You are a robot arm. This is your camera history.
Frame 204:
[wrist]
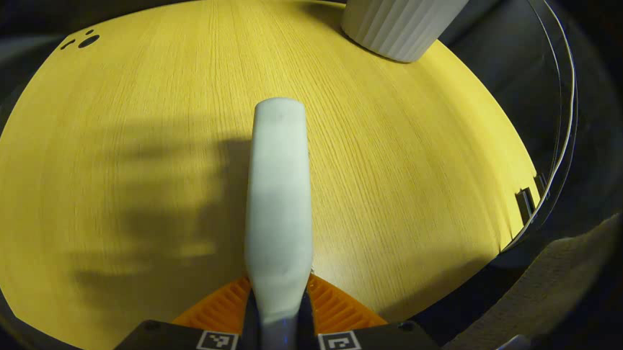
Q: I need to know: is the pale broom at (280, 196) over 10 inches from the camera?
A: Nope
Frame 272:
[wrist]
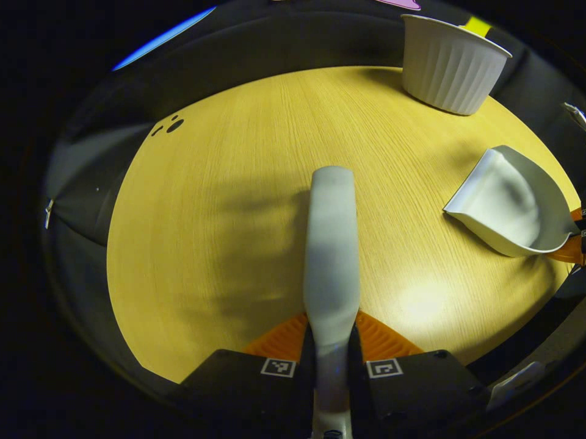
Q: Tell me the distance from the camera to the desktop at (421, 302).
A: About 5.5 inches
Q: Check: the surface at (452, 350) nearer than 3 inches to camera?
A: Nope
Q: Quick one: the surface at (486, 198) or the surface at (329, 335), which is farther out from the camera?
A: The surface at (486, 198)
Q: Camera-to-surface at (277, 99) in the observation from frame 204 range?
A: About 5.7 inches
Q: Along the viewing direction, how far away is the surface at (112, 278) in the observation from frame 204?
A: About 4.9 inches
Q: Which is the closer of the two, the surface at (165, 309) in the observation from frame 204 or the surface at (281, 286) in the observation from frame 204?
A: The surface at (281, 286) in the observation from frame 204
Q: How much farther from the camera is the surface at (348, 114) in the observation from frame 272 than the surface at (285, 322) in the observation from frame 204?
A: 6.2 inches
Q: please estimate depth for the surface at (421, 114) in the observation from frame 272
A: About 9.1 inches
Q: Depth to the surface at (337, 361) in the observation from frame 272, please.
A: About 3.4 inches
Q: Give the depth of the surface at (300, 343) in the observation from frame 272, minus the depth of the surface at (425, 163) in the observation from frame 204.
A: -6.7 inches
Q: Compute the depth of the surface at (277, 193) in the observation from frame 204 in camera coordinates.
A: About 4.6 inches
